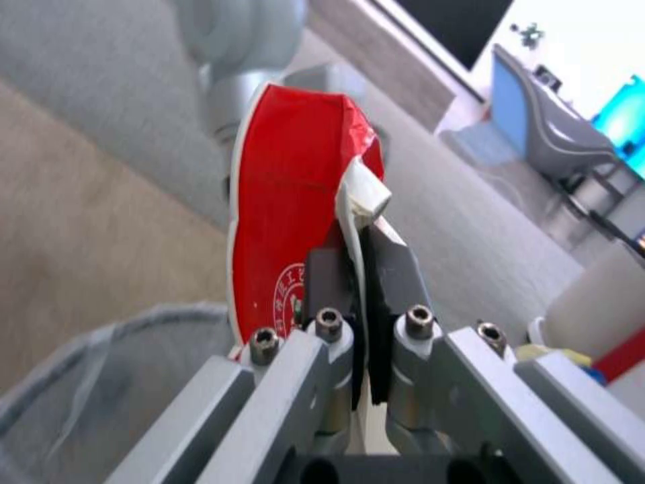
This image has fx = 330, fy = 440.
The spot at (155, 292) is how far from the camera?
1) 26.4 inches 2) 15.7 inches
1
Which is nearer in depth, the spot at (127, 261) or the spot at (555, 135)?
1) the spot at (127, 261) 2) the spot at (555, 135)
1
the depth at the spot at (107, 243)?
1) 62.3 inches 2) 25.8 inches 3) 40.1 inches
2
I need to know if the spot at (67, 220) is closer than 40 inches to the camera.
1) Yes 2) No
1
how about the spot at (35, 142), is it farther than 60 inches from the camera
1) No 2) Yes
1
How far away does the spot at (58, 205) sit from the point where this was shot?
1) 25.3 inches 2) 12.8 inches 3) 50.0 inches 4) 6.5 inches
1
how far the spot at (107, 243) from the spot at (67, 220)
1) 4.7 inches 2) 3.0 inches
2
